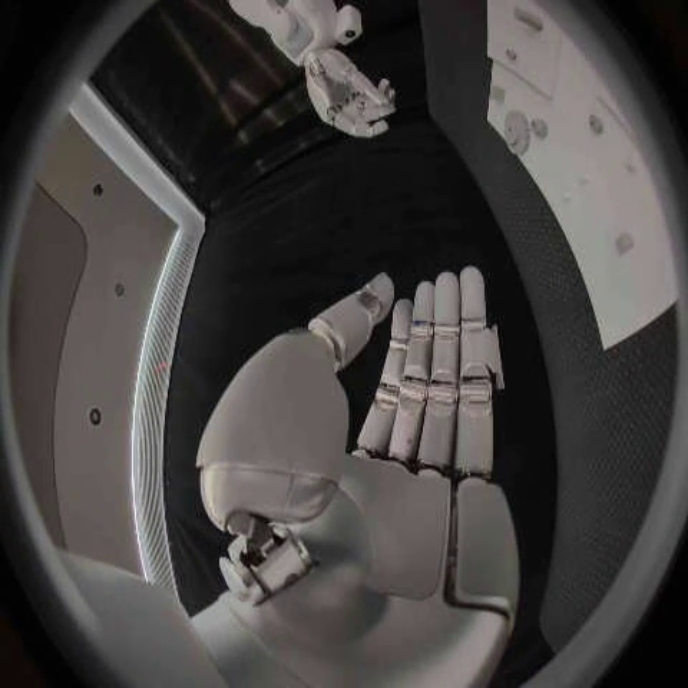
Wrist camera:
Query: From the camera's point of view, is the point at (287,199) more than 1900 mm away? Return a boolean.
Result: False
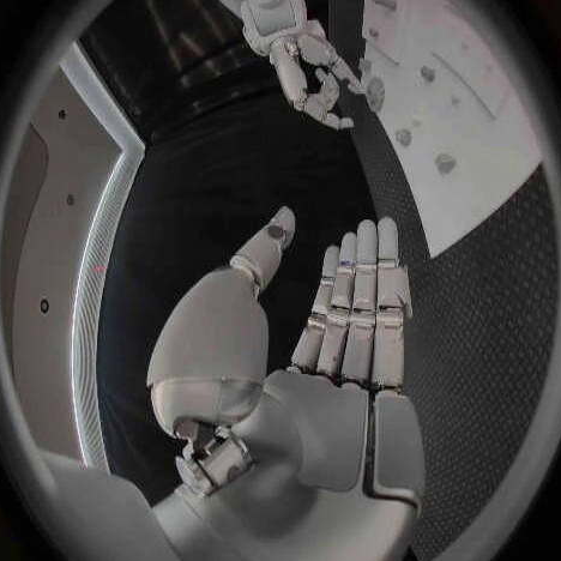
Query: From the camera's point of view, is the point at (224,259) more than 500 mm away? Return a boolean.
Result: True
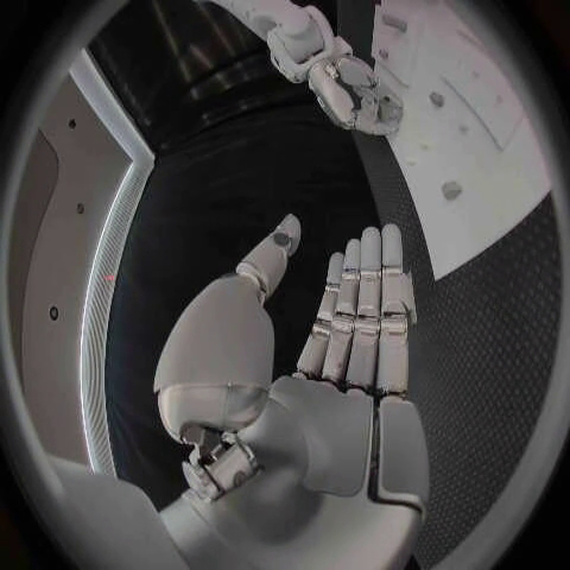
Query: From the camera's point of view, is the point at (428,343) more than 100 mm away? Return a boolean.
Result: True
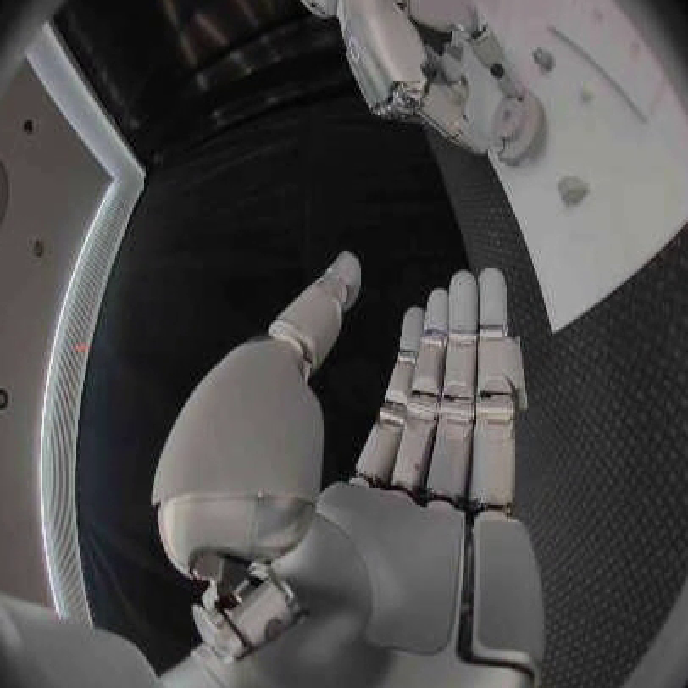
Query: From the camera's point of view, is the point at (170,200) more than 540 mm away? Return a boolean.
Result: True
